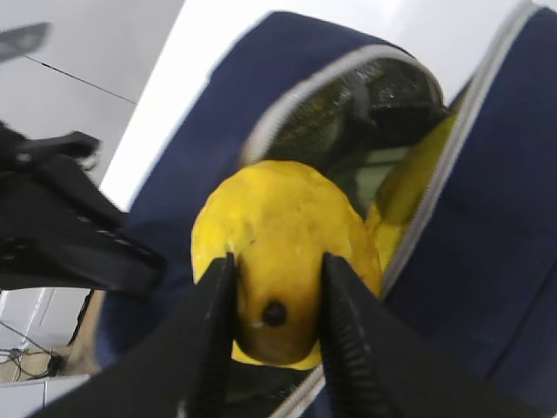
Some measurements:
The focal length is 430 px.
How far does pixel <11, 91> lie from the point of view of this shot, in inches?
38.8

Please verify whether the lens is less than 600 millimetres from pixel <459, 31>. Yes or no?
yes

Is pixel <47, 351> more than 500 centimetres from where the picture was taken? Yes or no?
no

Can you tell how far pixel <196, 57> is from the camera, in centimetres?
63.1

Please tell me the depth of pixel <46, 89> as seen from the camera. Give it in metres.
1.029

